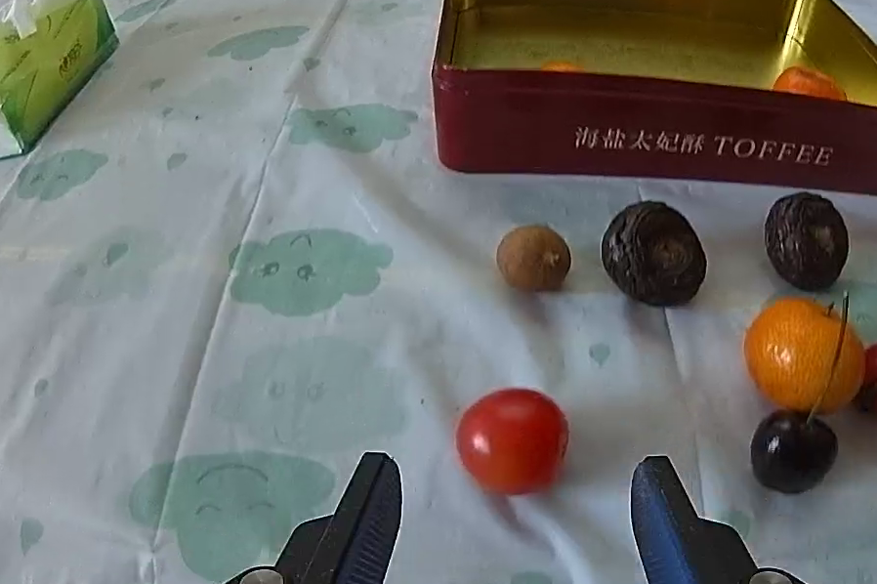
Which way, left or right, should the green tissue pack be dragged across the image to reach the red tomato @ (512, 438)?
right

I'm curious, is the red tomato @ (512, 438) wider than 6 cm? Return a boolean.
false

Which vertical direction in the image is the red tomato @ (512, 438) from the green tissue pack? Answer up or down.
down

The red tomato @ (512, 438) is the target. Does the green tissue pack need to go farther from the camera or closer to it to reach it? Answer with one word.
closer

